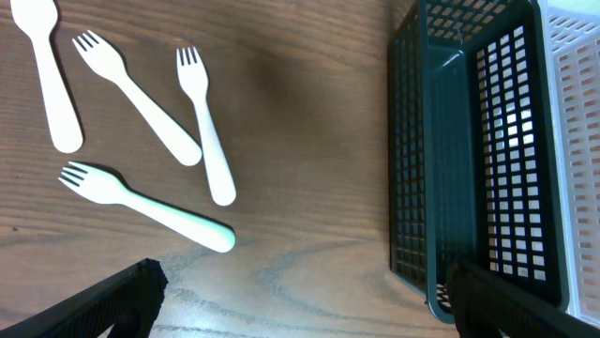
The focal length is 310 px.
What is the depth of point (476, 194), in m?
0.330
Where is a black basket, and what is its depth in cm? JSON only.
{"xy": [475, 206], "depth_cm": 32.9}
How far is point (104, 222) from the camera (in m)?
0.259
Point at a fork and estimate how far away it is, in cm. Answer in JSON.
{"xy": [190, 67], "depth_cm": 29.1}
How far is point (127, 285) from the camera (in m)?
0.079
